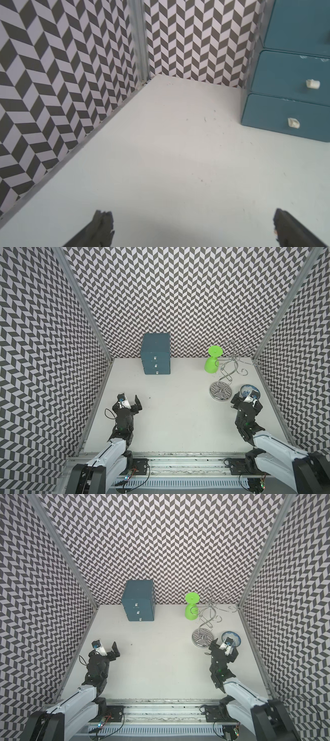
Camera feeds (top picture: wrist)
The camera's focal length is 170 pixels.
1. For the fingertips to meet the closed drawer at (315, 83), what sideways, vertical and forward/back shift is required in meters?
right: 0.219, then up: 0.010, then forward: 0.209
